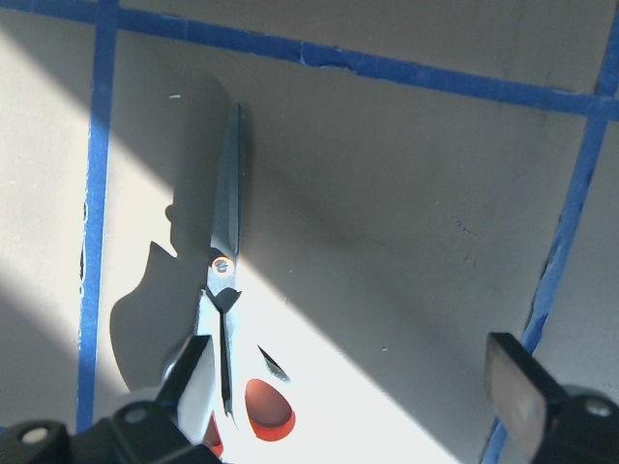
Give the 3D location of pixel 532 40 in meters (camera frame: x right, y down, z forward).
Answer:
(0.099, -0.088, 0.207)

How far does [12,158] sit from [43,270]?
5.8cm

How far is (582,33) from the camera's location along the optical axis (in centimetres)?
20.6

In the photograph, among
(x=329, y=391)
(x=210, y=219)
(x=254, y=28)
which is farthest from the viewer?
(x=329, y=391)

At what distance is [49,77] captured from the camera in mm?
211

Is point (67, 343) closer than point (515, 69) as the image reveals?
No

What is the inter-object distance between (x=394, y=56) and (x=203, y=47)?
0.088m

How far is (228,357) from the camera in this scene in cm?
23.3

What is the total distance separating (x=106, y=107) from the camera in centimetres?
21.5

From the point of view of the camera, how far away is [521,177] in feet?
0.728

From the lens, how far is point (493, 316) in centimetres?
23.9

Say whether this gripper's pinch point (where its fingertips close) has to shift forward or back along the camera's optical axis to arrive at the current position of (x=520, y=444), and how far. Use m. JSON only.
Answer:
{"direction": "back", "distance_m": 0.039}

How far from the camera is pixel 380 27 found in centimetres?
20.6

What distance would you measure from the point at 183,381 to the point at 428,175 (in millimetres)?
154

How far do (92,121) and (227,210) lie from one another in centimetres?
7.7

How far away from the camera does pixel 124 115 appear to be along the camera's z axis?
215 mm

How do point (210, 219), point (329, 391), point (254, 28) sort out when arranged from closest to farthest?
point (254, 28) → point (210, 219) → point (329, 391)

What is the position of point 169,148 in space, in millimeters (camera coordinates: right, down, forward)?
(-72, -40, 219)

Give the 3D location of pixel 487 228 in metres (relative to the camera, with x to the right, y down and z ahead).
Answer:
(0.086, -0.001, 0.228)

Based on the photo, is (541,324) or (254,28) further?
(541,324)

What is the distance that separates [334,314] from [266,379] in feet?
0.162

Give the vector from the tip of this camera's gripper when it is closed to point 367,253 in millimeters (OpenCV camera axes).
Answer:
(14, -27, 72)

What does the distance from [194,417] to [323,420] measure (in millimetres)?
150

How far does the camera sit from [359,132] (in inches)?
8.54

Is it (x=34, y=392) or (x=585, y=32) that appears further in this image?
(x=34, y=392)

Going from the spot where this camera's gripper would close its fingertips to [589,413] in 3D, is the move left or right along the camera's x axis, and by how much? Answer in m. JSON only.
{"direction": "right", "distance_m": 0.046}

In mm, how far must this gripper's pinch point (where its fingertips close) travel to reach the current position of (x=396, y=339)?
90
